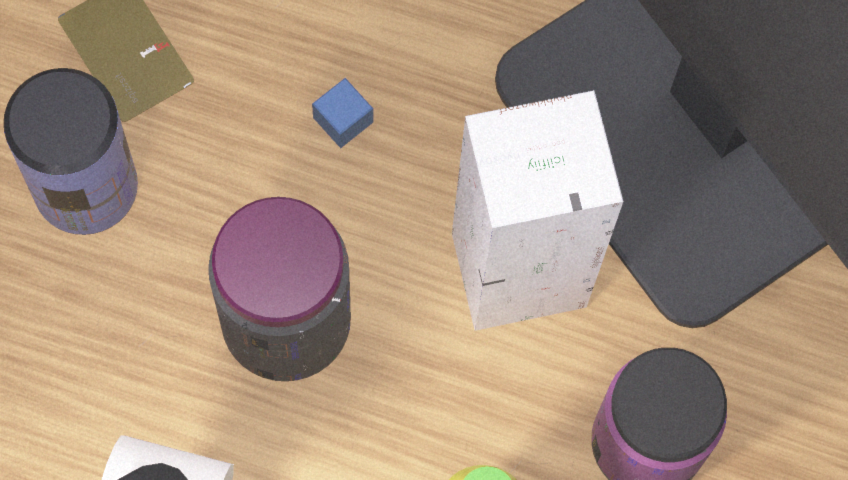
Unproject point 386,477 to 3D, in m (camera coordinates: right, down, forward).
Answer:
(-0.023, 0.144, 1.321)

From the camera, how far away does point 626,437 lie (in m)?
1.224

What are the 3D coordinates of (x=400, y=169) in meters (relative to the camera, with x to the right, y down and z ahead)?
(-0.015, -0.045, 1.381)

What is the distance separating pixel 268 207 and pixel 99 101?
12.1 centimetres

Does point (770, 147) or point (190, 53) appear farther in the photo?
point (190, 53)

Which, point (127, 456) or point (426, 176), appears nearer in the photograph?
point (127, 456)

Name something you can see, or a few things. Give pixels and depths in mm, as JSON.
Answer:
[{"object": "box", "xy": [534, 208], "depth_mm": 1154}, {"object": "can", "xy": [71, 150], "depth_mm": 1250}]

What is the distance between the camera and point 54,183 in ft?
4.151

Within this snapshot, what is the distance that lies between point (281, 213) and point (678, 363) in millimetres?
241

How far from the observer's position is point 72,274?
1.355 meters

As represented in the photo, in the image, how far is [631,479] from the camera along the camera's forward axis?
4.201ft

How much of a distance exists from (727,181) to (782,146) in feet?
0.422

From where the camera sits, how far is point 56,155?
124.9 cm

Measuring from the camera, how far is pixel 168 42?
140.2 centimetres

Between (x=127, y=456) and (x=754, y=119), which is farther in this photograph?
(x=754, y=119)

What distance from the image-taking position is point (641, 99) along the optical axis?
1.388m

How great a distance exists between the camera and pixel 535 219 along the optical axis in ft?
3.785

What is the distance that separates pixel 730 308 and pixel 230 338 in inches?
12.25
